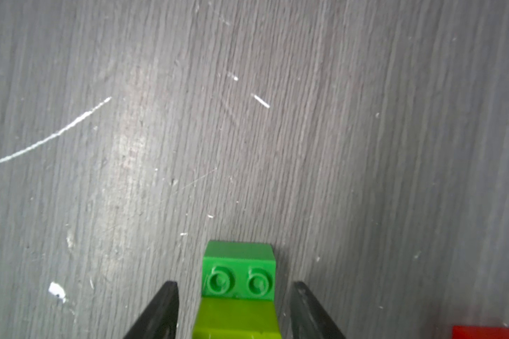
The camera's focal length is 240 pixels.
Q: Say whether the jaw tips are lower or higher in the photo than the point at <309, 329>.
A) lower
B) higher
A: B
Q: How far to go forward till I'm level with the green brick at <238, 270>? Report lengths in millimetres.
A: 7mm
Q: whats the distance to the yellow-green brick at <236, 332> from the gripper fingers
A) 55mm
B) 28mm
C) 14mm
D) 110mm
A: C
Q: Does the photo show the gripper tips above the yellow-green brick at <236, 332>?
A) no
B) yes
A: B
